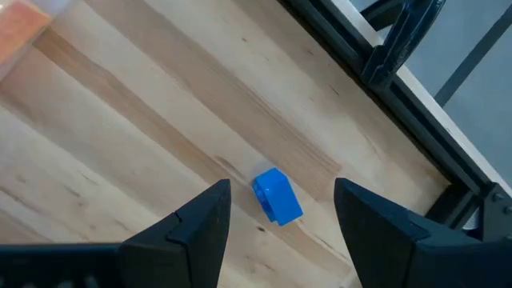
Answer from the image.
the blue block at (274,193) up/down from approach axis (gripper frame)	0.040 metres down.
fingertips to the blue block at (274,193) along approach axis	0.062 metres.
